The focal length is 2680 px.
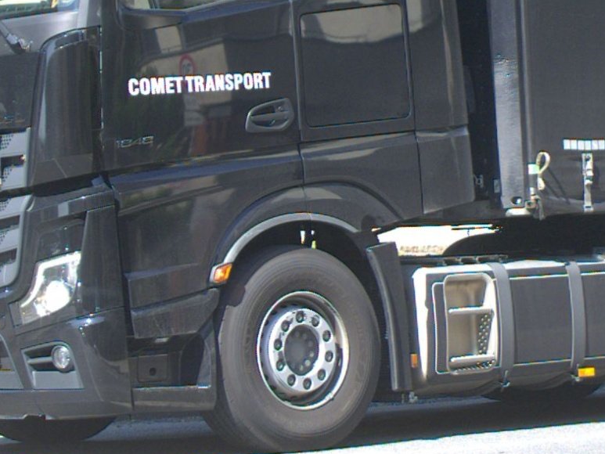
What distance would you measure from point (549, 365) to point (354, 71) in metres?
1.97

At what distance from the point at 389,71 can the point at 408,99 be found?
188mm

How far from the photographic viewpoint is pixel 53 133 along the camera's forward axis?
13.4 metres

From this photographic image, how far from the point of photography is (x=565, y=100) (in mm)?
14723

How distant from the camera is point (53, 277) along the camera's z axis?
13456 millimetres

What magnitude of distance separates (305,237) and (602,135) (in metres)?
2.20

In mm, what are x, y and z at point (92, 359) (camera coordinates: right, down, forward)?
(-1043, 657, 13304)

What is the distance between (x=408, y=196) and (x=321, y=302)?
0.80 meters

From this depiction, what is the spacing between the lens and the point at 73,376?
1339 centimetres

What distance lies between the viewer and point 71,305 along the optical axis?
13129 millimetres

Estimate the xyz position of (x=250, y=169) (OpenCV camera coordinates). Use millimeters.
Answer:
(-256, -283, 13235)

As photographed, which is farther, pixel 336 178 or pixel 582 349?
pixel 582 349

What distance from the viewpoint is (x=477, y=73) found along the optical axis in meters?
14.3

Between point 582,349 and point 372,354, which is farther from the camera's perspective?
point 582,349

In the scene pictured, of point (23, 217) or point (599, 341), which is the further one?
point (599, 341)

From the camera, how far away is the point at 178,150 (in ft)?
42.9

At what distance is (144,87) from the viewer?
1294 centimetres

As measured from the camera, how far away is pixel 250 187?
43.6 feet

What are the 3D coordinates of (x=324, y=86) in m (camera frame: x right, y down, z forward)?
(0.11, -0.70, 13.58)

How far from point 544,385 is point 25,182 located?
306 cm

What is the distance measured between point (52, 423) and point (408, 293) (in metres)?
2.59
